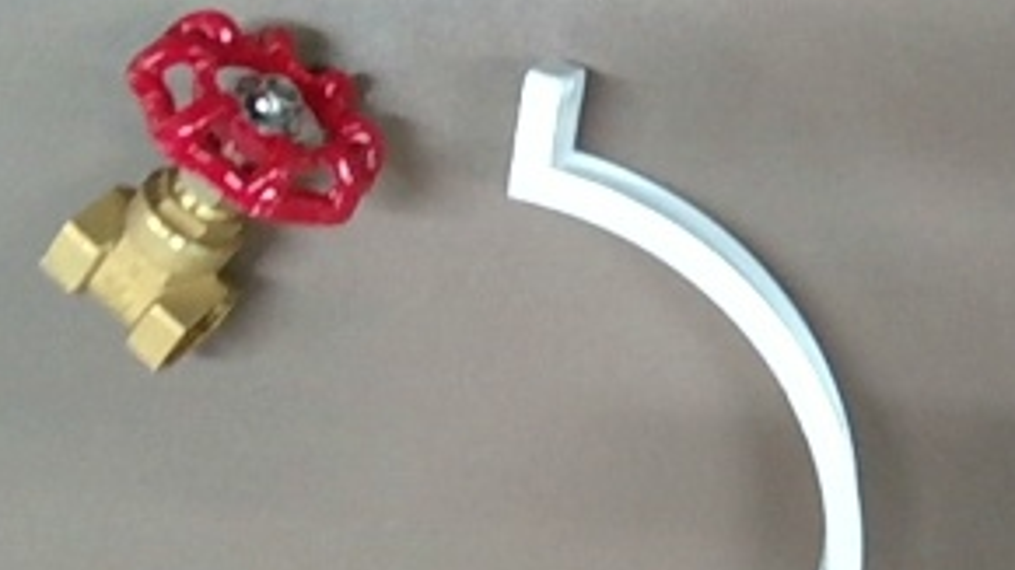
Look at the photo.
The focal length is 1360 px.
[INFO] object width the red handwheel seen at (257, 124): 5cm.
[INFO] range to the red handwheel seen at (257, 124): 26cm.
